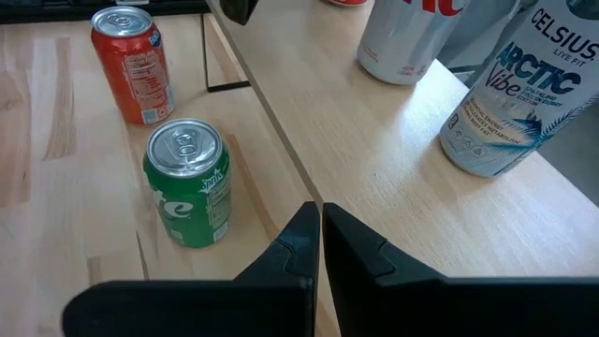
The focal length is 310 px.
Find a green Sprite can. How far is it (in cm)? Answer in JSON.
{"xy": [185, 159], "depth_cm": 21.3}
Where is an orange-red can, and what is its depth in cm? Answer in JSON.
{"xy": [125, 33], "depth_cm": 28.9}
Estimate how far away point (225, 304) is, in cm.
3.6
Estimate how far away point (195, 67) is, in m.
0.461
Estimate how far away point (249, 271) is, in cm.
6.2
